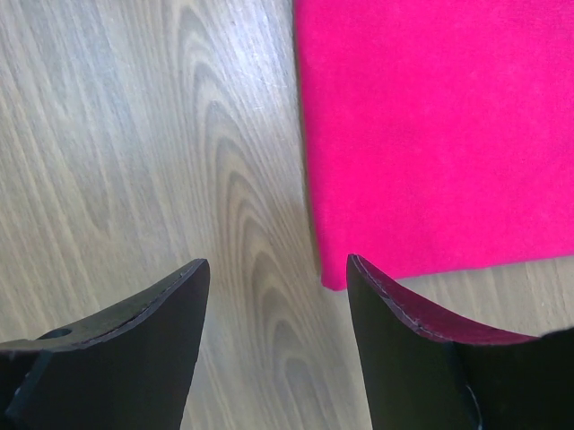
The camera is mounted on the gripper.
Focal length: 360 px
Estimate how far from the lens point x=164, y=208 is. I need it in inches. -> About 7.6 in.
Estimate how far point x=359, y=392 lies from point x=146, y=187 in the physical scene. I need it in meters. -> Best guess: 0.173 m.
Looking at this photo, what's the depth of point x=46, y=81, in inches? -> It's 7.1 in away.
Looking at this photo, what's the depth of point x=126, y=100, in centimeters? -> 18.6 cm from the camera.
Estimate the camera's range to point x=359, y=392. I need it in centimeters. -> About 21.4 cm.
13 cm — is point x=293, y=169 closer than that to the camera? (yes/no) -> no
